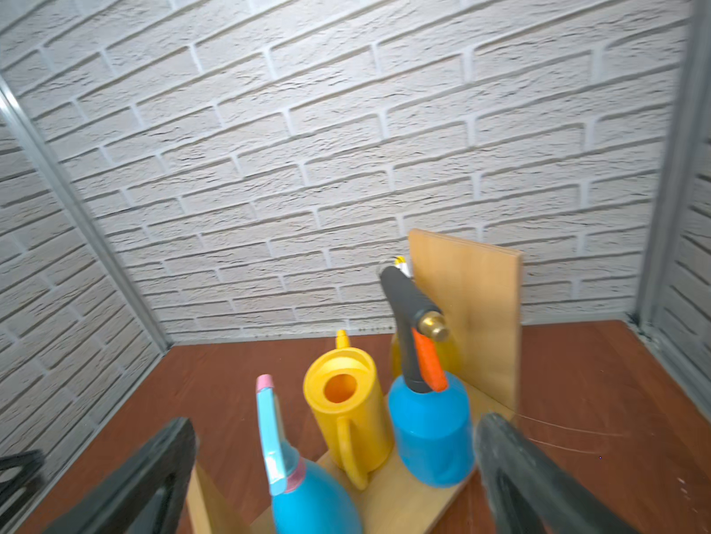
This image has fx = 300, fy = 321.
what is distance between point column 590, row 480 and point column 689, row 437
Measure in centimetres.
I'd say 14.7 centimetres.
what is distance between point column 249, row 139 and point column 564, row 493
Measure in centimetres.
I'd say 64.6 centimetres.
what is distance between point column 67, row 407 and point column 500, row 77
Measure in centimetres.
I'd say 110.3 centimetres.
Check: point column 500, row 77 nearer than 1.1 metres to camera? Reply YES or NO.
YES
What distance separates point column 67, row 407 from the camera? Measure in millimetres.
Point column 67, row 407 sits about 671 millimetres away.
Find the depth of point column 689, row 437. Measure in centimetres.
About 43.0 centimetres.
